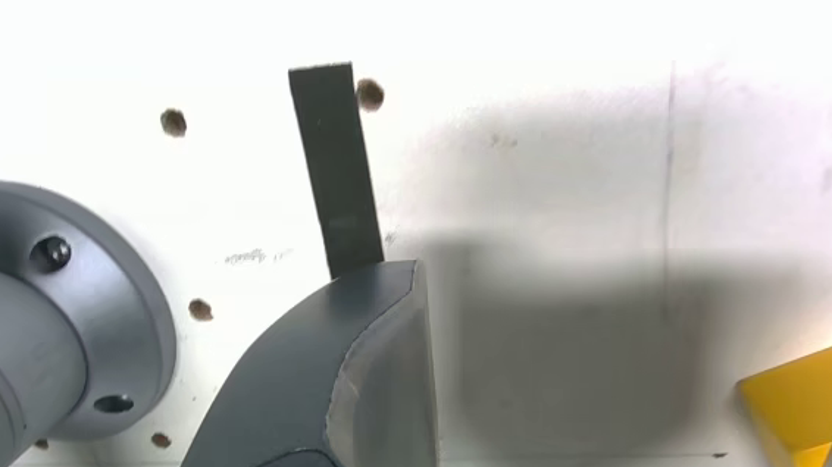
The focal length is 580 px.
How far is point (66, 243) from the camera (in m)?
0.189
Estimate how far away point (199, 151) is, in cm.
18.5
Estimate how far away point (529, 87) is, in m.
0.166
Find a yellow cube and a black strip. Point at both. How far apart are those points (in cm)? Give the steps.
Yellow cube: pixel (797, 400), depth: about 18.4 cm
Black strip: pixel (324, 90), depth: about 17.2 cm
Difference across the image: about 17.8 cm
Depth difference = 18.4 - 17.2 = 1.2 cm
Distance = sqrt(difference across the image^2 + depth difference^2) = sqrt(17.8^2 + 1.2^2) = 17.8 cm
